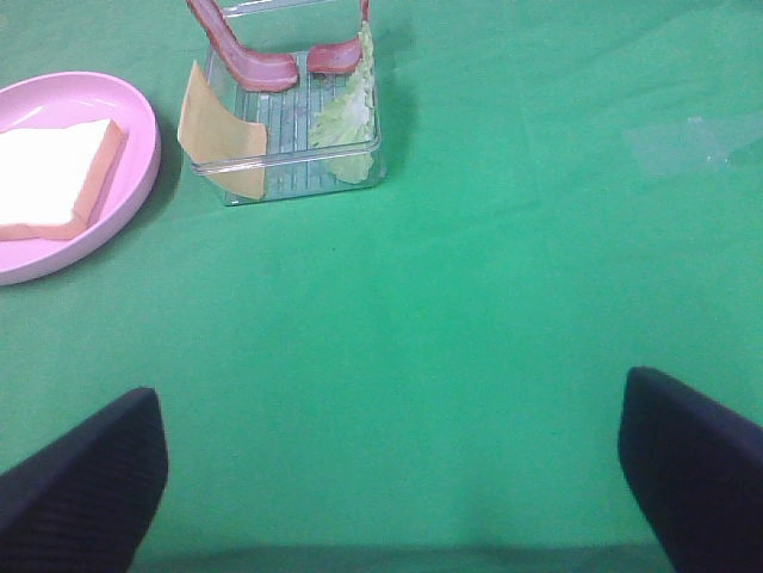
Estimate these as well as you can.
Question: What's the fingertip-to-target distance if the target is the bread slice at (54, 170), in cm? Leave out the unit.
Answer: 42.4

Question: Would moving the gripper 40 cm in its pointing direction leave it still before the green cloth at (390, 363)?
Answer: Nope

